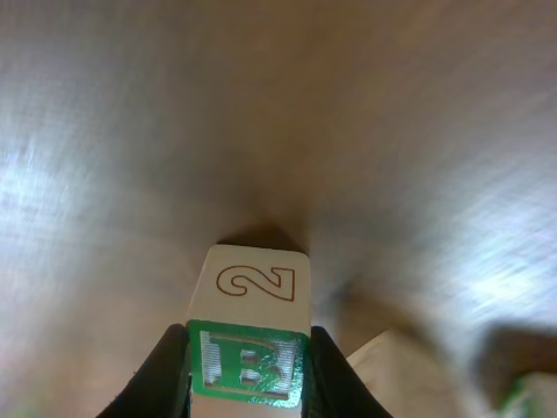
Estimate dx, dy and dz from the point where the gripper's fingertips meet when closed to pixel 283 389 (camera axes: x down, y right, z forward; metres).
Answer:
(0.011, 0.010, 0.001)

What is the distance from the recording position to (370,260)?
0.111 m

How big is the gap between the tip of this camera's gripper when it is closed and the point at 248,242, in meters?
0.030

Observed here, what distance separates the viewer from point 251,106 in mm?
90

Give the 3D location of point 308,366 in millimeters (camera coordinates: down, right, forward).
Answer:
(34, 6, 82)

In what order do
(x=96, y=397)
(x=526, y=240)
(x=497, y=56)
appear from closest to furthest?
1. (x=497, y=56)
2. (x=526, y=240)
3. (x=96, y=397)

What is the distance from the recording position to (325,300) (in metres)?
0.121

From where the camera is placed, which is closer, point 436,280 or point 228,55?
point 228,55

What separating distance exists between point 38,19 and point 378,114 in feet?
0.273

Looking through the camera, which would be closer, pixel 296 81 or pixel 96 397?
pixel 296 81

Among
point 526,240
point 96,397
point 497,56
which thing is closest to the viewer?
point 497,56

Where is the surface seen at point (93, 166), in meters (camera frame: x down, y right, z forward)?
(-0.012, -0.053, 0.104)

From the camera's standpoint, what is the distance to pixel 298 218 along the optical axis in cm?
10.6

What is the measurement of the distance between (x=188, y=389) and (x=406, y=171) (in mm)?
73

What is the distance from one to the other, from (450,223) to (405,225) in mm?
11

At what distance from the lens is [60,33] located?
0.279 feet

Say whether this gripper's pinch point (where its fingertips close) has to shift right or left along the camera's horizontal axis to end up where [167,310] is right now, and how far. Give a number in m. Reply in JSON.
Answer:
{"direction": "left", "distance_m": 0.032}

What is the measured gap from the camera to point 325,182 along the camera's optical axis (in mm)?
99

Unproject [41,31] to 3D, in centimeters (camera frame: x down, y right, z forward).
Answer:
(-4.3, -5.7, 8.5)

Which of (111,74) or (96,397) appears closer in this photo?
(111,74)

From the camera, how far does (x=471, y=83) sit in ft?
0.273

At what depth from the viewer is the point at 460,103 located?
0.086 meters

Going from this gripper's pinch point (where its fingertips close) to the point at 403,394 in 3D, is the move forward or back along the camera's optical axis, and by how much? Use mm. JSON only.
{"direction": "forward", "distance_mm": 18}

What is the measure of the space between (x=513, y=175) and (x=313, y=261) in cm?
5.5

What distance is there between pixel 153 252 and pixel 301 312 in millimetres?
54

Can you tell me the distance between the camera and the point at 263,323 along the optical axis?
0.089 metres

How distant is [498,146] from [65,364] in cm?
18.3
